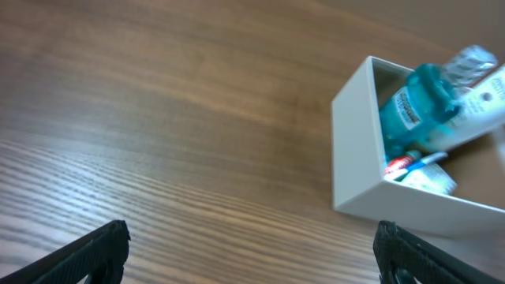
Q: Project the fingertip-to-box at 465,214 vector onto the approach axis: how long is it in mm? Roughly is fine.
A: 141 millimeters from the fingertips.
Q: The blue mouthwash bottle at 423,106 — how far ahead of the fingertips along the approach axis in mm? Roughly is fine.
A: About 214 millimeters, forward only.
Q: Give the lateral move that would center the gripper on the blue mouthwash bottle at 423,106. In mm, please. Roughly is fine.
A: It's 198 millimeters right.
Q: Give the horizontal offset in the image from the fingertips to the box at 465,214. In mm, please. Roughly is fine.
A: Just about 230 millimeters right.
